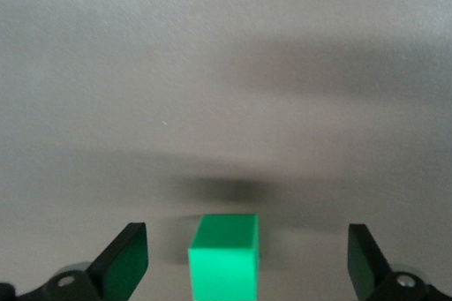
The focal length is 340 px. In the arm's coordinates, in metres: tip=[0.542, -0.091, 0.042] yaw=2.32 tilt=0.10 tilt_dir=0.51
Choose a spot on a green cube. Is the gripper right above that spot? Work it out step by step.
Green cube: at (223, 259)
Spot straight below the gripper: (254, 202)
Offset right in the picture: about -0.014 m
Offset up in the picture: about -0.015 m
Picture right, in the arm's axes = (cos(yaw), sin(yaw)) = (cos(2.32), sin(2.32)) = (-0.681, 0.732)
Picture up, in the arm's axes = (-sin(yaw), cos(yaw)) = (-0.732, -0.681)
Move = offset right * picture right + offset up * picture up = -0.014 * (-0.681, 0.732) + (-0.015) * (-0.732, -0.681) = (0.021, 0.000) m
Target = tip + move = (0.542, -0.091) + (0.021, 0.000) = (0.563, -0.091) m
Distance to move = sqrt(0.021^2 + 0.000^2) = 0.021 m
Lined up (within 0.02 m)? 0.021 >= 0.02, so no
